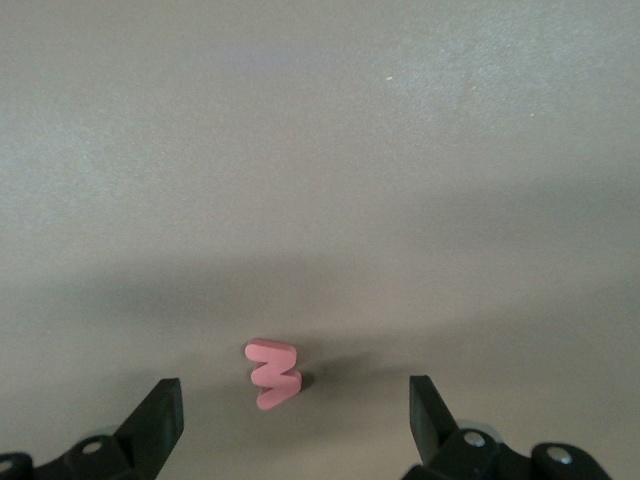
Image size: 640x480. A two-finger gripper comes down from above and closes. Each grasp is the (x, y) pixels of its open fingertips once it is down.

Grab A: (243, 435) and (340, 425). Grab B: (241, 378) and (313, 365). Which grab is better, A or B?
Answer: B

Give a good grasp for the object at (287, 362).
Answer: [[264, 321], [288, 413]]

